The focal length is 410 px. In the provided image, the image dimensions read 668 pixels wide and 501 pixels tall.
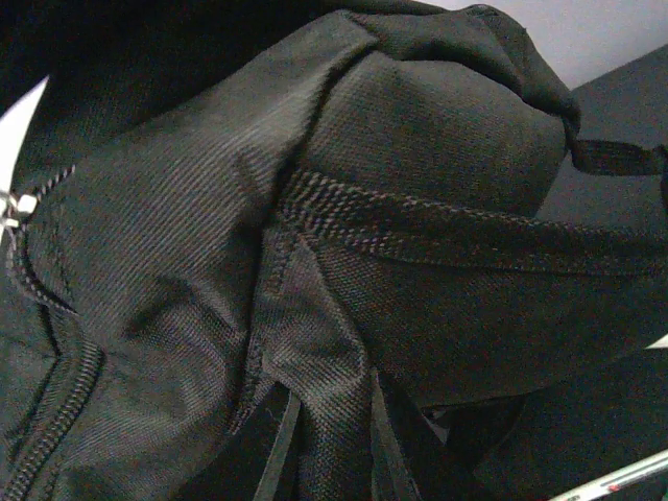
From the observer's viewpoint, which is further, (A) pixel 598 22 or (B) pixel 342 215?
(A) pixel 598 22

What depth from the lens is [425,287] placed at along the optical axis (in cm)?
9.4

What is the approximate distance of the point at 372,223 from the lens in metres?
0.081

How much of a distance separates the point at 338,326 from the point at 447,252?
0.029 meters

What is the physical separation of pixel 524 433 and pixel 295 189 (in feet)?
1.189

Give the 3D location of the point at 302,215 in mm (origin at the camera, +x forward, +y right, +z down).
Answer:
(80, -6, -7)

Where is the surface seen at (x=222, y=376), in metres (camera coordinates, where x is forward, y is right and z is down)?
(0.094, -0.026, 0.028)

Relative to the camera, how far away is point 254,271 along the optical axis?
0.088 m

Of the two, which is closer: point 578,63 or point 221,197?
point 221,197

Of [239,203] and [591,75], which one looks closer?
[239,203]

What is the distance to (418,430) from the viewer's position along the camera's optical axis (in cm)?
6.4

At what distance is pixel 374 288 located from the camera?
0.289 feet

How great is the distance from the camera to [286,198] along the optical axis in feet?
0.261

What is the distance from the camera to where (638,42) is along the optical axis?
1.631 ft

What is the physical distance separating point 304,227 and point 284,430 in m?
0.037

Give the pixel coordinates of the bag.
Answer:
(418,136)

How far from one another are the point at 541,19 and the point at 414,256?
0.573 meters

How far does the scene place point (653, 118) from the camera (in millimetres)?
416
